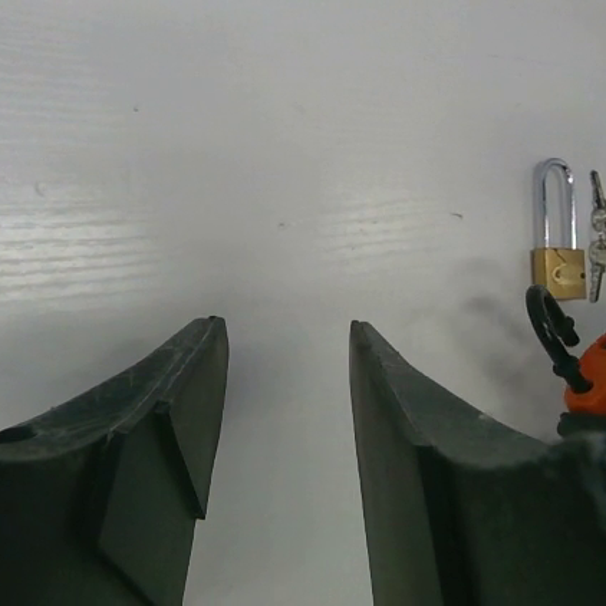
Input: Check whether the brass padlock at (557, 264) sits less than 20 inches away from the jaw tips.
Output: yes
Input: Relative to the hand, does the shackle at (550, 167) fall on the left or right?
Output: right
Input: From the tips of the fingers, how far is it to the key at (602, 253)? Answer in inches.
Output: 9.3 inches
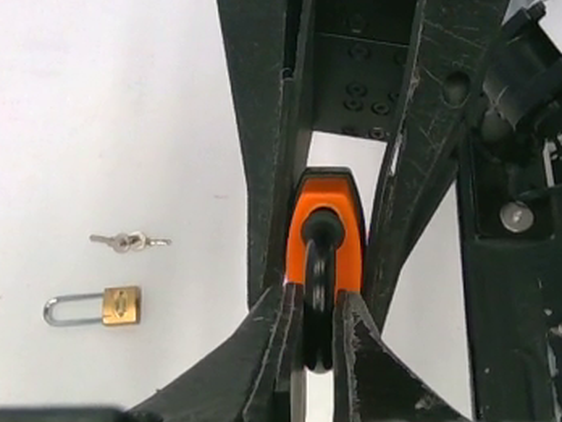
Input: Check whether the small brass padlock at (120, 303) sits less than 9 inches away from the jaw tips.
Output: no
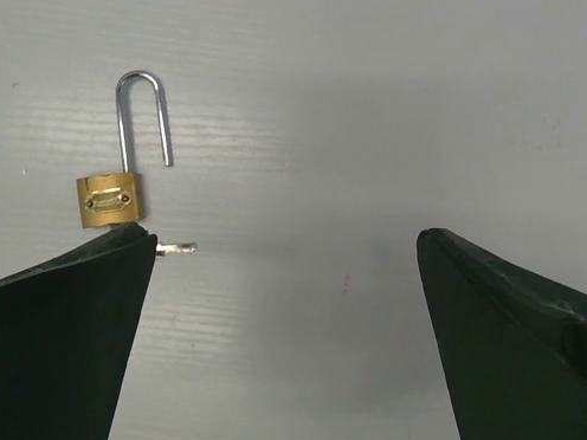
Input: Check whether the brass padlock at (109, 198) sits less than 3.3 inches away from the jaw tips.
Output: no
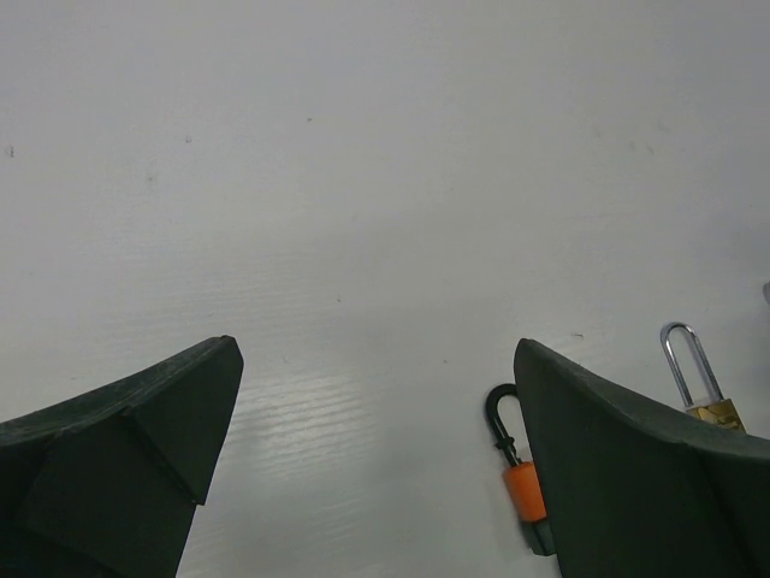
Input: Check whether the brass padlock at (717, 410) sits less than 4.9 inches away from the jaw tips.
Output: no
